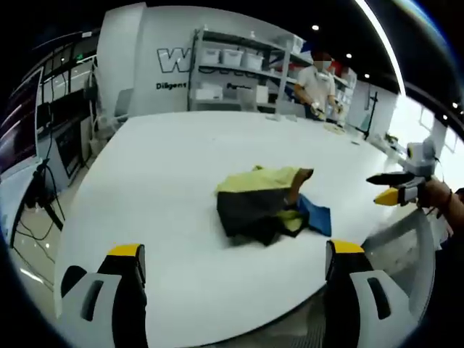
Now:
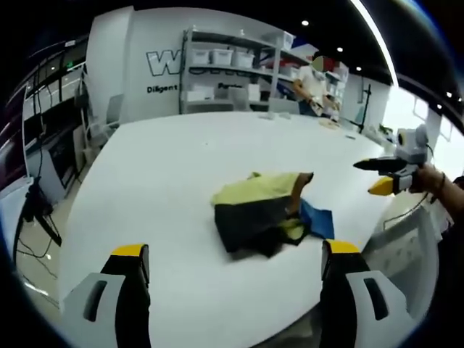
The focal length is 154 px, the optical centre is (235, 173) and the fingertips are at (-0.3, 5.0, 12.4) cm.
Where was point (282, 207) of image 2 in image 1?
[282, 197]
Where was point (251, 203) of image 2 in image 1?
[252, 191]
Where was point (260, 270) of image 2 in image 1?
[258, 258]
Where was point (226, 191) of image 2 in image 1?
[229, 181]
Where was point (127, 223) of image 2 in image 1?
[130, 210]
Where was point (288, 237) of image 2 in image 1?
[286, 228]
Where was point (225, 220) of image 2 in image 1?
[226, 206]
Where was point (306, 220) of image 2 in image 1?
[304, 213]
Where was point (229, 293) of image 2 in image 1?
[226, 277]
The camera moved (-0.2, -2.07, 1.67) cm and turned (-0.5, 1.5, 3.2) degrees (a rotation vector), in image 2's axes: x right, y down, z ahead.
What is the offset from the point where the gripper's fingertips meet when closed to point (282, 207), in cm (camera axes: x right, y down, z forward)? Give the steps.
Match in image 1: (282, 197)
Lens distortion: small
Without the rotation = (282, 197) rotated by (0.5, -1.5, -3.2) degrees = (279, 193)
Shift in y = 193 - 207 = -14 px
Pixels from centre = 193 - 173 = 20 px
Depth = (focal length × move down - pixels from centre × move ahead) / shift = (154 × (-2.07) - 20 × 1.67) / (-14) = (-318.78 - 33.4) / (-14) = -352.18 / (-14) = 25.2 cm
Right of the camera ≈ 8.1 cm
Down from the camera ≈ 5.7 cm
From the fingertips = (right, down, depth) - fingertips = (8.1, 5.7, 25.2) - (-0.3, 5.0, 12.4) = (8.4, 0.7, 12.8) cm
Is that point where the fingertips would close? no
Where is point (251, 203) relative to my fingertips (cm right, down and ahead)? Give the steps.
Match in image 1: (252, 191)
Lens distortion: small
Without the rotation = (252, 191) rotated by (0.5, -1.5, -3.2) degrees = (249, 189)
Shift in y = 189 - 203 = -14 px
Pixels from centre = 189 - 173 = 16 px
Depth = (focal length × move down - pixels from centre × move ahead) / shift = (154 × (-2.07) - 16 × 1.67) / (-14) = (-318.78 - 26.72) / (-14) = -345.5 / (-14) = 24.7 cm
Right of the camera = (x - centre x) × depth / focal length = (251 - 235) × 24.7 / 154 = 2.6 cm
Down from the camera = (y - centre y) × depth / focal length = (203 - 173) × 24.7 / 154 = 4.8 cm
From the fingertips = (right, down, depth) - fingertips = (2.6, 4.8, 24.7) - (-0.3, 5.0, 12.4) = (2.9, -0.2, 12.3) cm
Is that point where the fingertips would close? no
